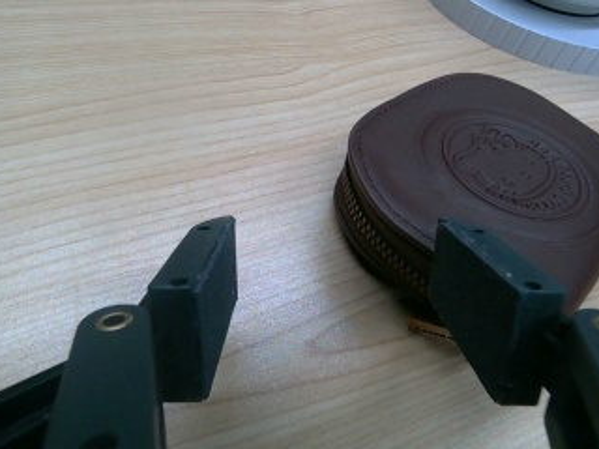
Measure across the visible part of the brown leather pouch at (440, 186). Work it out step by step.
Actual span ≈ 8.3 cm
Edge pixels: (355, 129), (590, 285)
Span in pixels = √((590 − 355)² + (285 − 129)²) = 282 px
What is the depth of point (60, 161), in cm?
14.9
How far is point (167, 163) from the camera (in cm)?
15.6
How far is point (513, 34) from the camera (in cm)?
22.9
